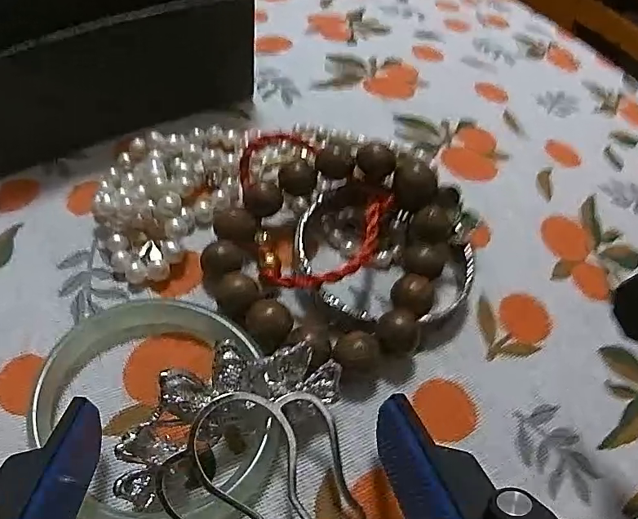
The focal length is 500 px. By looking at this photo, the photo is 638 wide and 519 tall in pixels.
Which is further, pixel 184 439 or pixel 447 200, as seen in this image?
pixel 447 200

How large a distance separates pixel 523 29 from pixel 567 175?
190 millimetres

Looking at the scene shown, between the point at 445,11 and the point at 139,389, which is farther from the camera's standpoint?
the point at 445,11

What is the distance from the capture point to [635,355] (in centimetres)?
16.2

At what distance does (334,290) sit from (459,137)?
0.377 feet

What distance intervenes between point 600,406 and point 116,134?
0.220 metres

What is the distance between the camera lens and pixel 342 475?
123 millimetres

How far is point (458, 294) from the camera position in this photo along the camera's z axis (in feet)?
0.556

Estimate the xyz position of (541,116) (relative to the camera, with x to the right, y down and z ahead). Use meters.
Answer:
(0.129, -0.081, 0.259)

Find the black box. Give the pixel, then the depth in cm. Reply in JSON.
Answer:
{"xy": [110, 64], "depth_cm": 17.7}

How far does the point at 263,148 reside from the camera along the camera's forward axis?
20.6 centimetres

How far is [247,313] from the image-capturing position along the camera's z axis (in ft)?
0.483

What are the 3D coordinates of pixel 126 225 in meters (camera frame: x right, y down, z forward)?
(-0.065, -0.012, 0.161)

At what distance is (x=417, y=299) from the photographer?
150 mm

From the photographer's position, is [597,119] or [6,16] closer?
[6,16]

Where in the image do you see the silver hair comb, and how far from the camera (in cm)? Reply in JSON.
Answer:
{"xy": [290, 379], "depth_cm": 12.6}

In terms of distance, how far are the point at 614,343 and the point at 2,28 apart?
34.2 cm

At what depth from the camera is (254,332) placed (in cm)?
14.4

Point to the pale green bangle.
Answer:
[77, 366]

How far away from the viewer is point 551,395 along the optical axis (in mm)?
148
